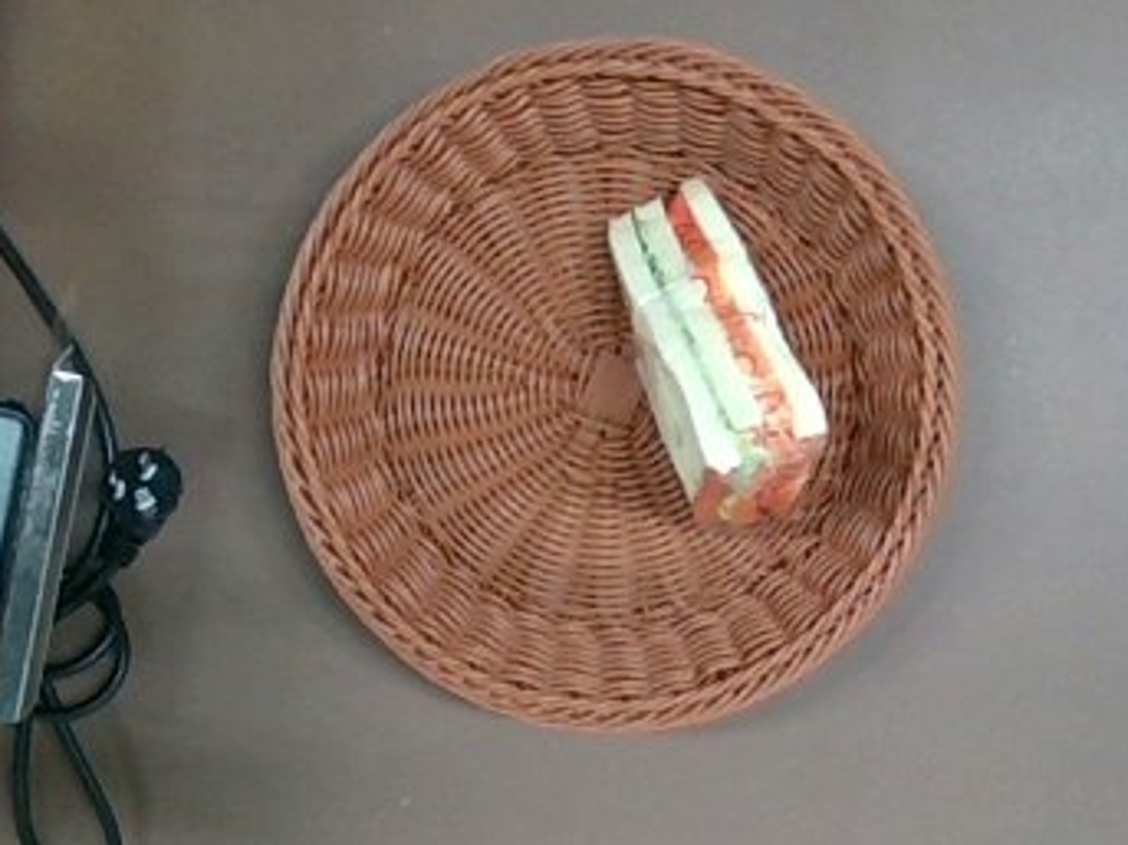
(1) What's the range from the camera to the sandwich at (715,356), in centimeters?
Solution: The sandwich at (715,356) sits about 49.4 cm away.
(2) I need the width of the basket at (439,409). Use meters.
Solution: About 0.291 m, judging by the image.
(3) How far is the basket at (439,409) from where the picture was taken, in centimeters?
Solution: Somewhere near 58.2 cm.
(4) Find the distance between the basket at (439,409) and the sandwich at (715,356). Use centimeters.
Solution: The distance is about 14.9 cm.
